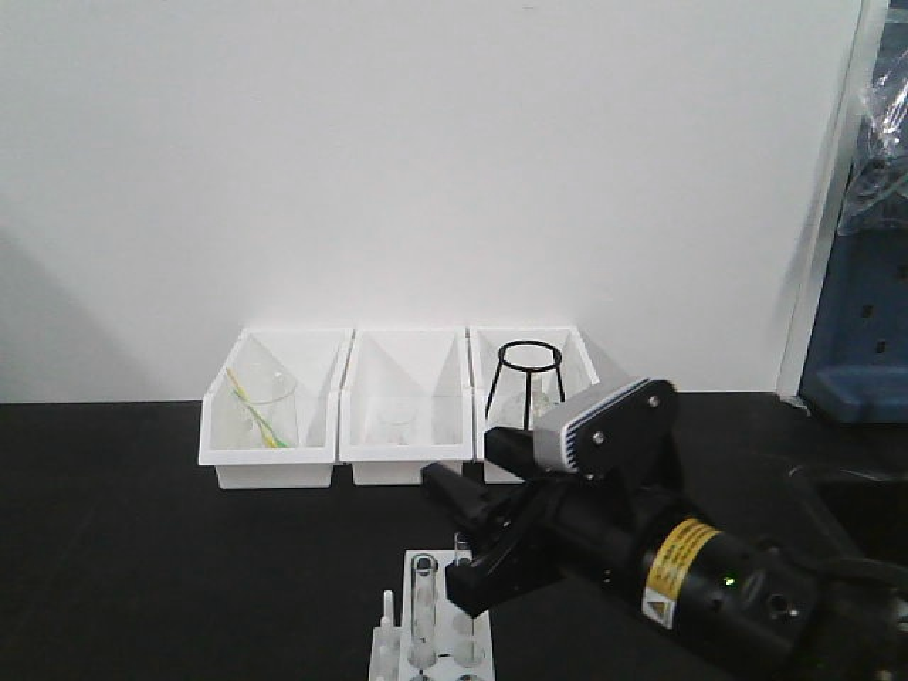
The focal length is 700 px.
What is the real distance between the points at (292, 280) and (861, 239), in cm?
75.8
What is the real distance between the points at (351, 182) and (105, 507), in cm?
49.0
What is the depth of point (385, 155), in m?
0.890
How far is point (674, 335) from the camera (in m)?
1.008
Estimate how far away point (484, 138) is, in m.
0.884
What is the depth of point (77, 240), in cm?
92.7
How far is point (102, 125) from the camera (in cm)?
86.2
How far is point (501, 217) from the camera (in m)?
0.927
